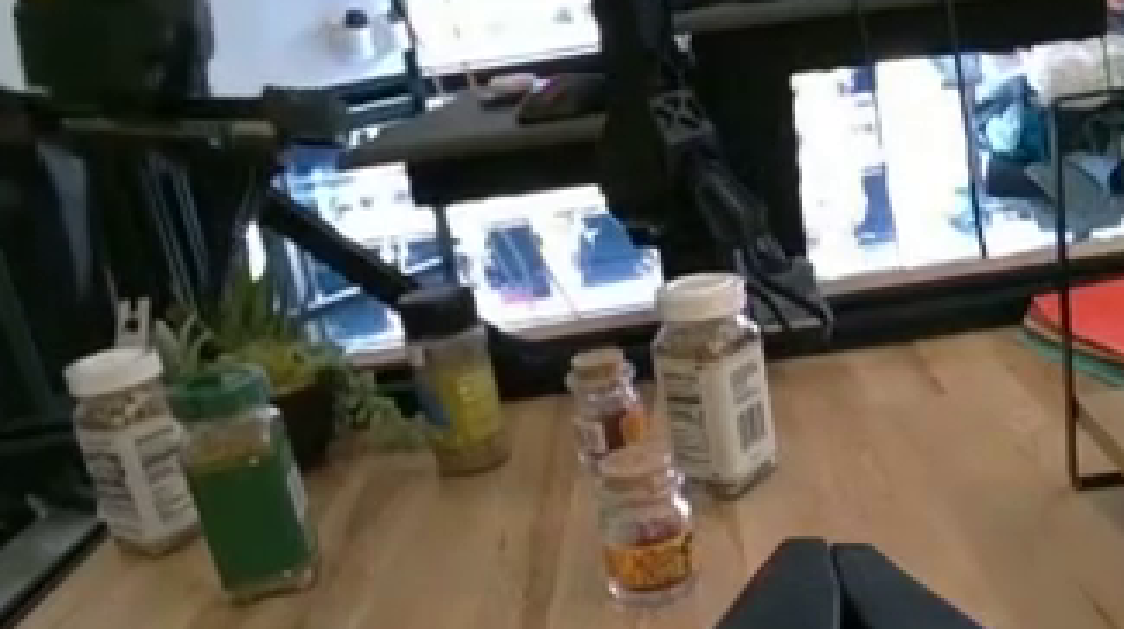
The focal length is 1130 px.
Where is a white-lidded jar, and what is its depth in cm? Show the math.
Location: (133, 437)
Edge pixels: (106, 349), (164, 552)
Apparent span = sqrt((164 - 106)**2 + (552 - 349)**2) = 211 px
True span ~ 11.2 cm
Distance = focal length * true span / apparent span = 1130 * 11.2 / 211 = 60.0 cm
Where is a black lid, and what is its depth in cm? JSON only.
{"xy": [440, 305], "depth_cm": 65.5}
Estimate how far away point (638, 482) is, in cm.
47.6
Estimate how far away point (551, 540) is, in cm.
55.7
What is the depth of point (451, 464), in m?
0.656
